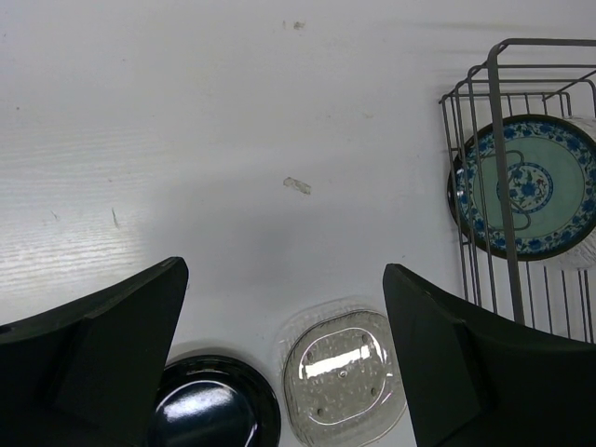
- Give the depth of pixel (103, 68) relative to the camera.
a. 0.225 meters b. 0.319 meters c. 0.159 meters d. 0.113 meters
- b.
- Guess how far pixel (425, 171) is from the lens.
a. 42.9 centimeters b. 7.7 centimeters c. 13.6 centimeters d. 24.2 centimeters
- a.
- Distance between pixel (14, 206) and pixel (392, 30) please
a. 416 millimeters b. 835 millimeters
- a.
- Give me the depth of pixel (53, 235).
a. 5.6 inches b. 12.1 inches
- b.
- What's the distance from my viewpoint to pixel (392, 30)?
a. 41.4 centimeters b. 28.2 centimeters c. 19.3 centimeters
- a.
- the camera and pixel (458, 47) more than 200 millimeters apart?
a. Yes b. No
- a.
